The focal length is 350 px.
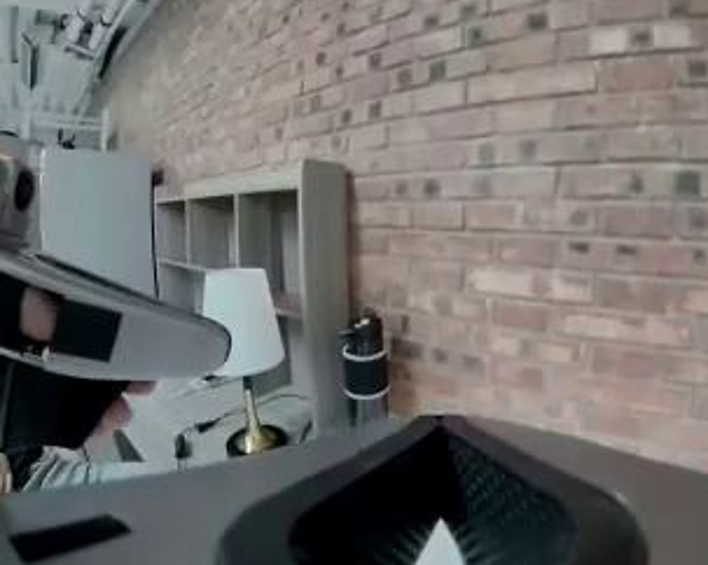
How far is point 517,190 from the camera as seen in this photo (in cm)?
53.6

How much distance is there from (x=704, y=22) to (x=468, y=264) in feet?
1.885

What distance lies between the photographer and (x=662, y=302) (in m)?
0.403

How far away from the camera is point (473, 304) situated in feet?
2.074

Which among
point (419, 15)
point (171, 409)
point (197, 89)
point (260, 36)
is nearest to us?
point (419, 15)

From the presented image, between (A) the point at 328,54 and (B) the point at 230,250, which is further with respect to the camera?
(B) the point at 230,250

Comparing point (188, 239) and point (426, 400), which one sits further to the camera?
point (188, 239)

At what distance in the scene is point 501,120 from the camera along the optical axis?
1.749 feet

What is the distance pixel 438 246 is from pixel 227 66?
1.050 metres

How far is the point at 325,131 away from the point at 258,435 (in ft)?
2.293

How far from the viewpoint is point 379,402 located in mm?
716

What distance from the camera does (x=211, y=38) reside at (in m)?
1.229

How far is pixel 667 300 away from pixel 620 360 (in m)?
0.125

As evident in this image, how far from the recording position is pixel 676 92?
0.331 meters

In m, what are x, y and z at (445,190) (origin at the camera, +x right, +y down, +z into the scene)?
(0.168, -0.174, 0.634)

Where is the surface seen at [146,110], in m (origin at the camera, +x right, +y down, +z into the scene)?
(-1.230, -0.933, 1.835)

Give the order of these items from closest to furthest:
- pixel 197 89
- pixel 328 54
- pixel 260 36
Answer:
pixel 328 54 → pixel 260 36 → pixel 197 89

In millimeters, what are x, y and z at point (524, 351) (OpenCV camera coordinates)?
(296, 128, 575)

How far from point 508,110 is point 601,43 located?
0.638 ft

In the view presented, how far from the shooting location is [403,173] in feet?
2.277

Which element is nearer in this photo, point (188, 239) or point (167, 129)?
point (188, 239)

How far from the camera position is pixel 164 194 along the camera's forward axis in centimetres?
120.8

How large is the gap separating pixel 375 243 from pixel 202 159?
0.928 meters
